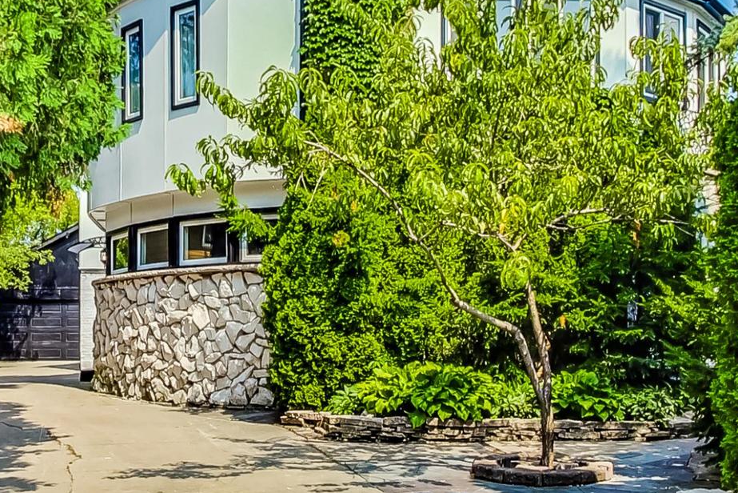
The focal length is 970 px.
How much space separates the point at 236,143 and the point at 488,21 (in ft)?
9.20

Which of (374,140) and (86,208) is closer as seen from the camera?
(374,140)

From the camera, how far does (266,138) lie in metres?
9.26

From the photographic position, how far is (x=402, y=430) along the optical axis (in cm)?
1243

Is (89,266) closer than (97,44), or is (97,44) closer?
(97,44)

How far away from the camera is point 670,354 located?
33.9ft

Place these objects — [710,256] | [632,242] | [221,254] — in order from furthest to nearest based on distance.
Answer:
[221,254]
[632,242]
[710,256]

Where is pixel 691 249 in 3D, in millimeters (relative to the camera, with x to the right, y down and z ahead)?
(4393, 38, 13023)

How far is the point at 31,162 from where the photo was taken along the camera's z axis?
20.5 ft

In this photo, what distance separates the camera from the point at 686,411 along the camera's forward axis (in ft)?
44.9

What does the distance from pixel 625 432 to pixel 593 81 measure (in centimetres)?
450

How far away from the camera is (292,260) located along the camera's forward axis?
13796 millimetres

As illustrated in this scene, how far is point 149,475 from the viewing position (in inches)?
396

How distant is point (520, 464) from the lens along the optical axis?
9919 millimetres

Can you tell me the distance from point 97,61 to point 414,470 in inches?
227

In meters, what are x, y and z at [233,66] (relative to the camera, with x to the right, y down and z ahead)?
(-2.12, -2.84, 15.16)

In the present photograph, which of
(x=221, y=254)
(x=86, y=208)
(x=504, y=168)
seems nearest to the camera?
(x=504, y=168)

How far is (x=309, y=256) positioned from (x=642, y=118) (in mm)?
5304

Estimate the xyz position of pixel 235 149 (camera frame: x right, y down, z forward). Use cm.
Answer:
(-128, -94, 933)

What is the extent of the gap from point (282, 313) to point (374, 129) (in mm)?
5251

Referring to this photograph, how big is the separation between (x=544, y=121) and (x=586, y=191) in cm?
80

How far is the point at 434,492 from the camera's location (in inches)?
360

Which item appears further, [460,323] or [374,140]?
[460,323]
